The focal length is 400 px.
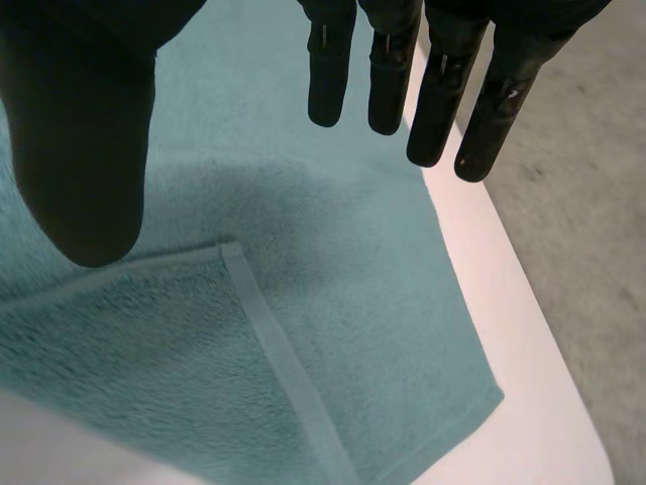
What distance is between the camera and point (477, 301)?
46.6 cm

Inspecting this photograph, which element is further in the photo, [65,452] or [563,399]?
[563,399]

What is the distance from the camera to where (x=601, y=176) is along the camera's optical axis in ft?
1.741

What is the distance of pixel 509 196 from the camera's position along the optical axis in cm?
61.1

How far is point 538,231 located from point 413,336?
36.2 centimetres

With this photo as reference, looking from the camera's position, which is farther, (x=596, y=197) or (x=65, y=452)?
(x=596, y=197)

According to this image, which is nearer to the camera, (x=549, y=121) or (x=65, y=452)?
(x=65, y=452)

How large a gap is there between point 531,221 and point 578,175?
8.9 cm

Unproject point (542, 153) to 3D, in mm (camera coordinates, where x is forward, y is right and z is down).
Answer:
(573, 324, -125)

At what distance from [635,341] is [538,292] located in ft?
0.422

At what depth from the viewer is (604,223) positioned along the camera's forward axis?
53.5cm

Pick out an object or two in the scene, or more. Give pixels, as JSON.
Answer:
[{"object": "towel", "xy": [333, 264]}]

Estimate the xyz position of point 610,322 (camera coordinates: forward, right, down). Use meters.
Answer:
(0.545, 0.402, 0.116)

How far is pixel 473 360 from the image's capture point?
0.393 metres

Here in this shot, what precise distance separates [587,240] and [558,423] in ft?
0.813

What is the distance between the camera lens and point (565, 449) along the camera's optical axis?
1.522 feet

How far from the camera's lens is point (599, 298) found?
1.802 ft

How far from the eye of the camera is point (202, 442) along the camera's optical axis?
19.8cm
